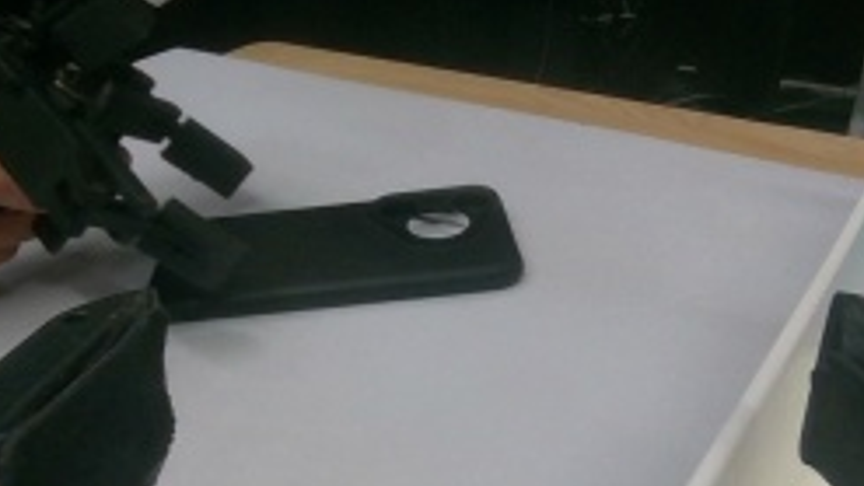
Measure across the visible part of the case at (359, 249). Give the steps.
Real span ≈ 16.2 cm
Opposite edges: (154, 271), (512, 234)
Span in pixels = sqrt((512 - 154)^2 + (271 - 234)^2) = 360 px
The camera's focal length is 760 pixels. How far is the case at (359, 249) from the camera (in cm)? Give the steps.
Distance from the camera = focal length * real span / span in pixels = 760 * 16.2 / 360 = 34.2 cm
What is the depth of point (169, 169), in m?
0.453
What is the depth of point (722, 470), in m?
0.119
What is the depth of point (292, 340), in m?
0.307
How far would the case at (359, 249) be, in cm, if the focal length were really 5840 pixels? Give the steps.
Distance from the camera = focal length * real span / span in pixels = 5840 * 16.2 / 360 = 262.8 cm
